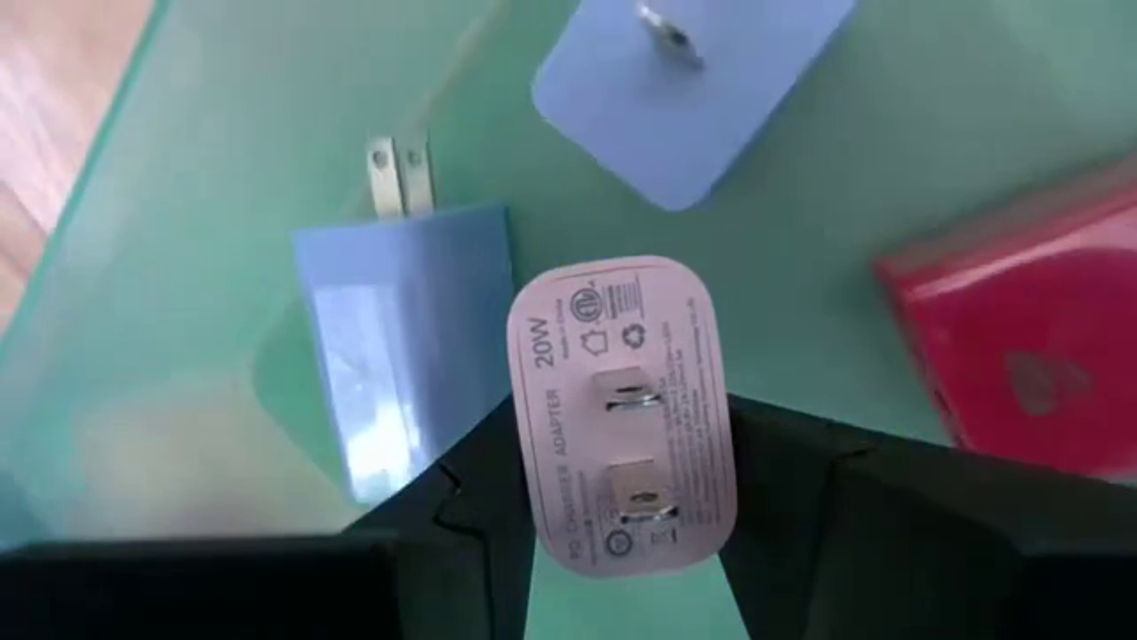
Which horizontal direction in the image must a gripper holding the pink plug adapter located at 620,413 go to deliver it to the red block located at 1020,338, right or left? right
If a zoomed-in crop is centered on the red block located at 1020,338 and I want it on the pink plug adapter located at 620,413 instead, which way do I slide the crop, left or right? left
